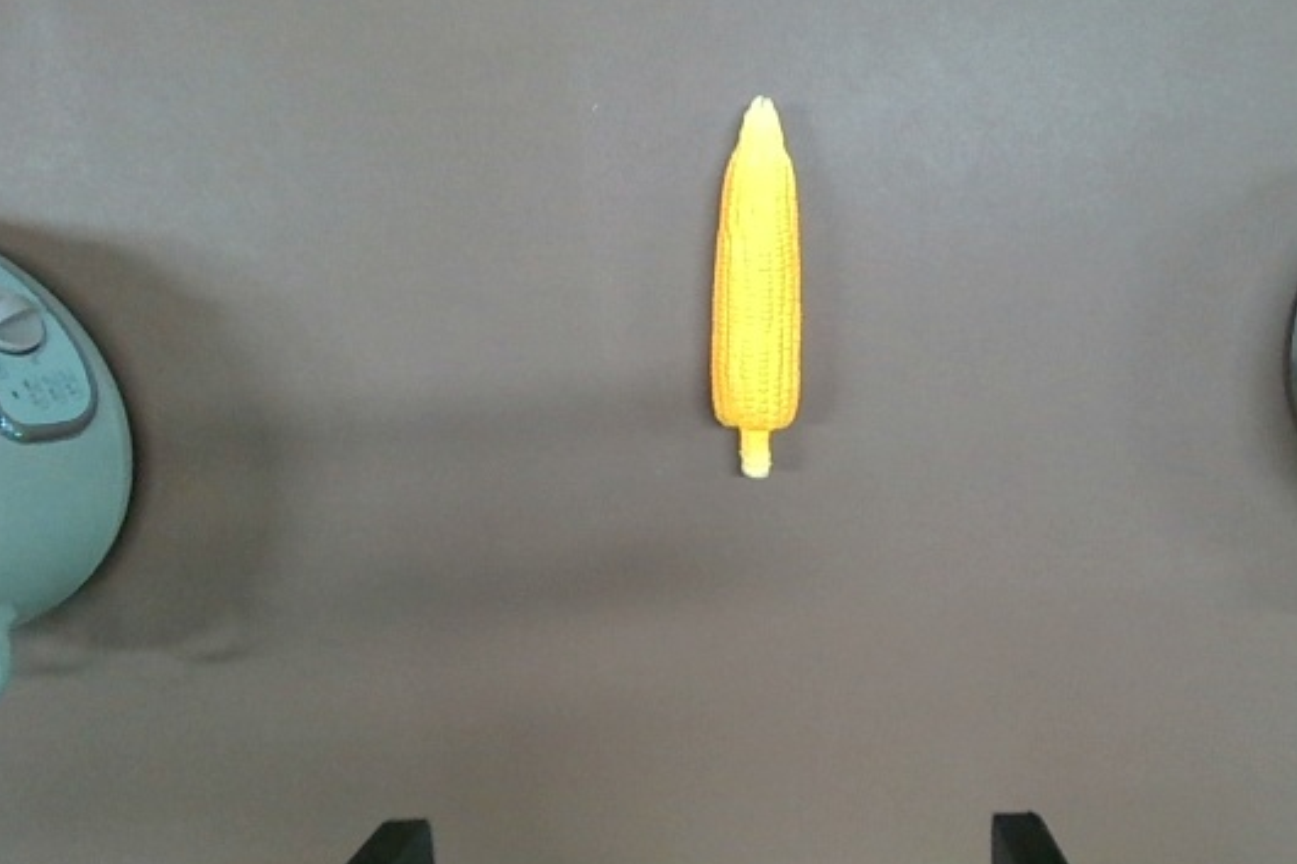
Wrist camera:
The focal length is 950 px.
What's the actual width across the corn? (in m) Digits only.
0.046
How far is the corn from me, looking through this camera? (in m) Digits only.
0.513
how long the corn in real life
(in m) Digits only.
0.208
